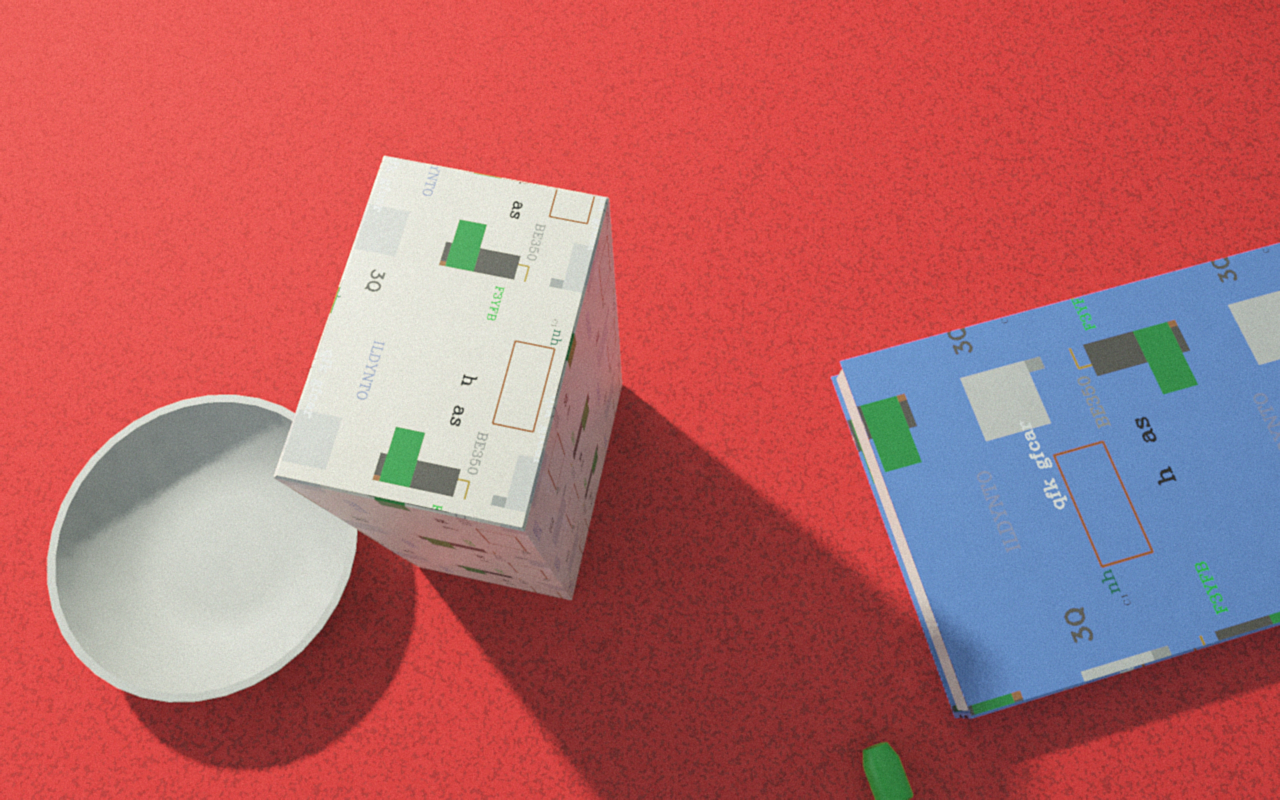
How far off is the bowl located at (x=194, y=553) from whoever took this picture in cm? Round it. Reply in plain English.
The camera is 39 centimetres from the bowl located at (x=194, y=553).

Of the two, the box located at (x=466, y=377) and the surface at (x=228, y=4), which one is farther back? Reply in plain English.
My answer is the surface at (x=228, y=4).

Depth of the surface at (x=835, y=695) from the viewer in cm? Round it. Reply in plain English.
About 37 centimetres.

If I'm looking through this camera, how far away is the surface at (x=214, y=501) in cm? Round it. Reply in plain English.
The depth is 40 centimetres.

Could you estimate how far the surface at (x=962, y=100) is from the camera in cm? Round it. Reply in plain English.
It's 46 centimetres away.

